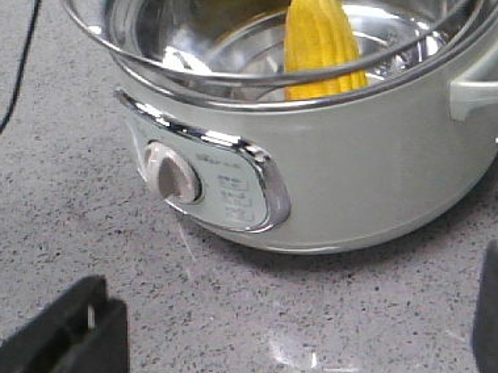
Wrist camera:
To push the corn located at (321, 41) away from the pot side handle located at (469, 93), should I put my hand on the left or right side of the corn located at (321, 41), as seen from the camera?
Right
Would a robot that believes the pot side handle located at (469, 93) is further right than the corn located at (321, 41) in this view be mistaken?
No
